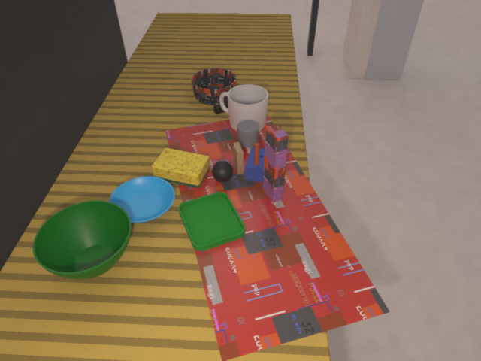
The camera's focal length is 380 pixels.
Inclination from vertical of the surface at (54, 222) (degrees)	17
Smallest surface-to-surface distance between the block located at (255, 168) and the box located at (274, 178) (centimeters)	1.7
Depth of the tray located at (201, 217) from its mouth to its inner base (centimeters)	0.9
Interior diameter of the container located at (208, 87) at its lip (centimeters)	11.0
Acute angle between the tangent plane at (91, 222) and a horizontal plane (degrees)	58
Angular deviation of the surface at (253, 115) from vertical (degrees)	2
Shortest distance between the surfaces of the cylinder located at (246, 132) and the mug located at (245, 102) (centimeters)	0.8
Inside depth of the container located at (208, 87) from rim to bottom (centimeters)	4.3
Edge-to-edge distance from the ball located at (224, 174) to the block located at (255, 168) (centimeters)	2.3
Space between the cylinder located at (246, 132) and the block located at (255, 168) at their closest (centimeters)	4.1
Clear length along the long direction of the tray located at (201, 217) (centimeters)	10.6
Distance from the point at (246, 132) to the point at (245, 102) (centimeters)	14.3
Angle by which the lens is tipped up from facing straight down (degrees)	48
